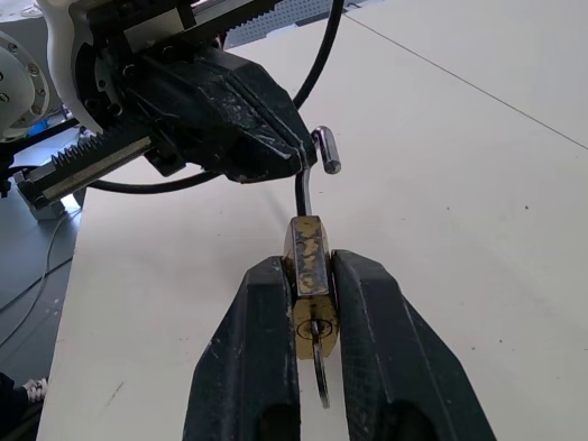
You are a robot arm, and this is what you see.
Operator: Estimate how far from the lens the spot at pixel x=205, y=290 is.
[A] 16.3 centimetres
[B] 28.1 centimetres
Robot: [B]
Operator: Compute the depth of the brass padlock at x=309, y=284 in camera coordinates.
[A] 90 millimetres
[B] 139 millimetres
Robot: [A]
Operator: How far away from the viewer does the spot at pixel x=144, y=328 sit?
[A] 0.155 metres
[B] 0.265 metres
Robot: [B]
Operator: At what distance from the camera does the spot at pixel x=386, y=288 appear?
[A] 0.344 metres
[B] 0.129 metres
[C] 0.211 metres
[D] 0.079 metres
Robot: [D]
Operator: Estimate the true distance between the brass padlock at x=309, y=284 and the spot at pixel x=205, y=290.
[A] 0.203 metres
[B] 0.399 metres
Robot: [A]
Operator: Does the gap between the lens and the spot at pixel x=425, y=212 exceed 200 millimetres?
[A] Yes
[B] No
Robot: [A]
